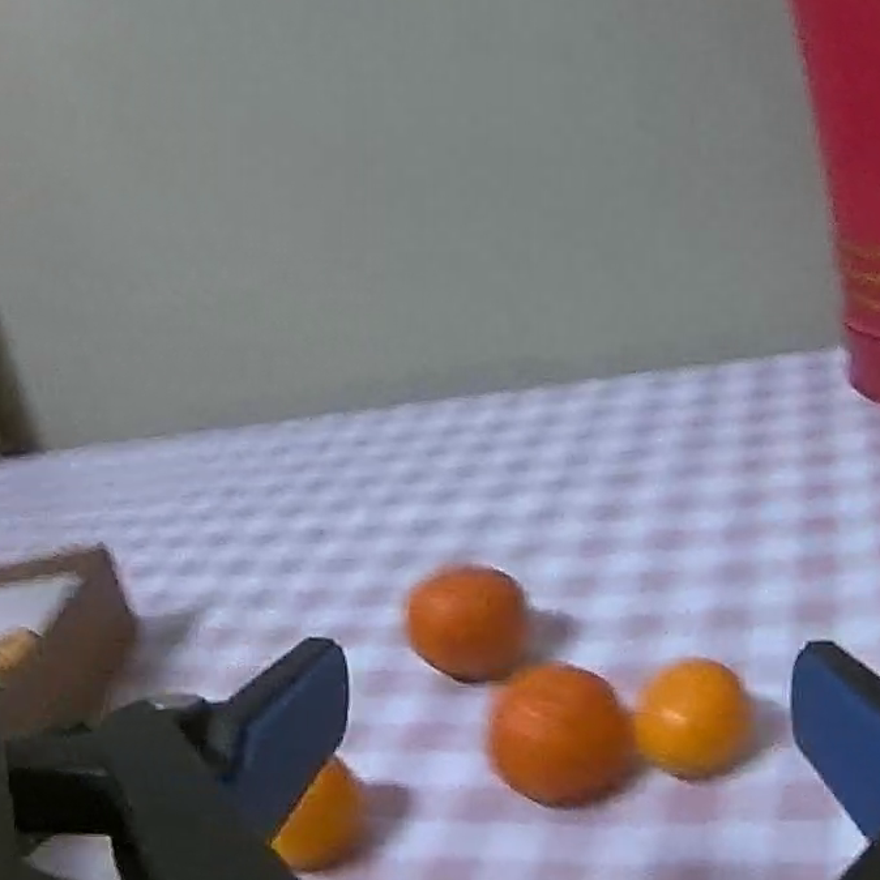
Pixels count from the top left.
I'd like to know the width of the orange-brown fruit @ x=466, y=615. 3.9 cm
